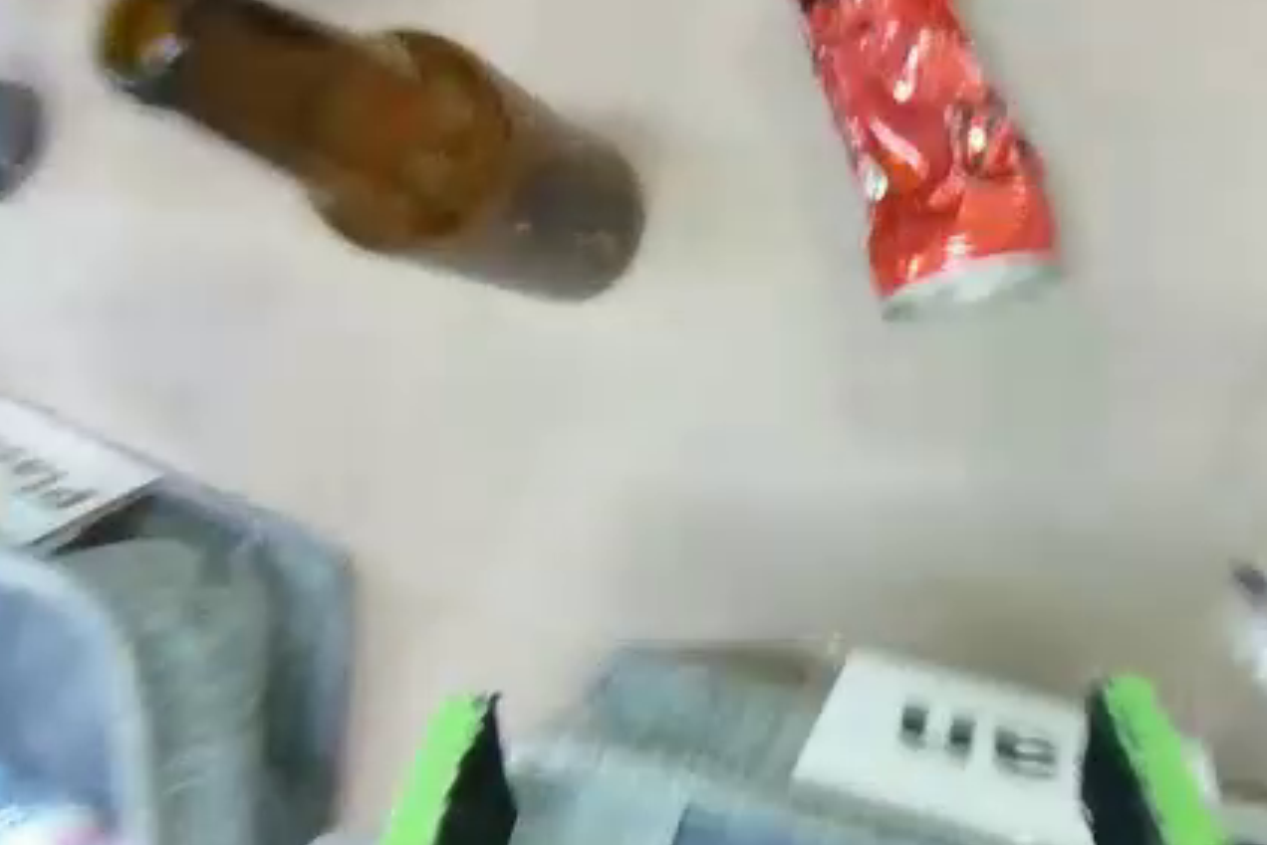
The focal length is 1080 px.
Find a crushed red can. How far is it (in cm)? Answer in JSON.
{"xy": [912, 97], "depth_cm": 27.6}
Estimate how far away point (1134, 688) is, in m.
0.127
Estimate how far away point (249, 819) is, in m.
0.299
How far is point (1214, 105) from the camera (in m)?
0.300
